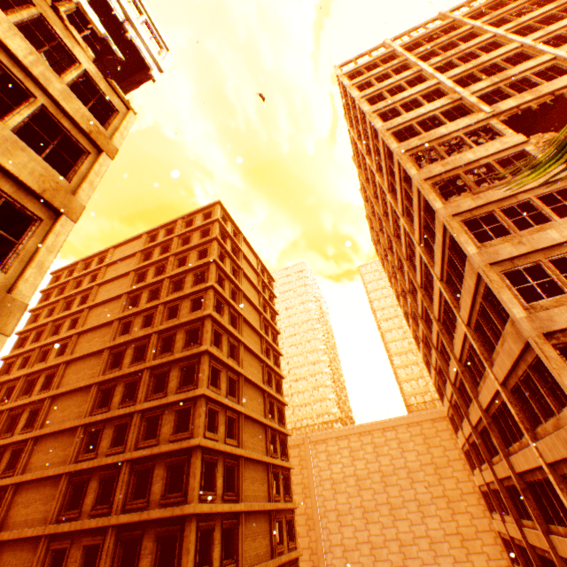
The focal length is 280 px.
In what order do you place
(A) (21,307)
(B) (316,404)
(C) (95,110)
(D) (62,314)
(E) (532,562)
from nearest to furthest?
1. (A) (21,307)
2. (C) (95,110)
3. (E) (532,562)
4. (D) (62,314)
5. (B) (316,404)

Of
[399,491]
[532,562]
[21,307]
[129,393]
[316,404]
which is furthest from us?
[316,404]

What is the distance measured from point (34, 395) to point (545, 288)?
122 ft

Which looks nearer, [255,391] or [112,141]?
[112,141]

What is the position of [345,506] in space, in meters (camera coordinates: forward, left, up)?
(43.91, -9.54, -34.51)

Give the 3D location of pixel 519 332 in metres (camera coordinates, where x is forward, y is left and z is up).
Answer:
(9.42, -7.85, -1.63)

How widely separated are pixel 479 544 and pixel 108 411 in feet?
157

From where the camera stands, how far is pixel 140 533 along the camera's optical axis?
15.0m

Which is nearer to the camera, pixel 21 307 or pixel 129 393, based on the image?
pixel 21 307

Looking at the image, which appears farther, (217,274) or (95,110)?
(217,274)

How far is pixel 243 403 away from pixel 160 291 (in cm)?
1266

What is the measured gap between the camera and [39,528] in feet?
55.8

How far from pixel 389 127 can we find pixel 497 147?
6725 millimetres

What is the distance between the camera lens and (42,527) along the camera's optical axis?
668 inches

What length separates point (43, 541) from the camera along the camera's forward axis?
1653cm

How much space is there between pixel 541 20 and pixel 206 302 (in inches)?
1220

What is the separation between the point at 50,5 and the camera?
8.31 m

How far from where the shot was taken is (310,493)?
46219mm

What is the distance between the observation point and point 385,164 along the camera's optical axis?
2022 centimetres

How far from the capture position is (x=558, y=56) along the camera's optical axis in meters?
16.0

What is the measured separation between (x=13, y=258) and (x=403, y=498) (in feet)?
176

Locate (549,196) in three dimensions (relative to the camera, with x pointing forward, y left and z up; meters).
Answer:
(12.70, -11.93, 3.91)

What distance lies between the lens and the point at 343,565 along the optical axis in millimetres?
40219
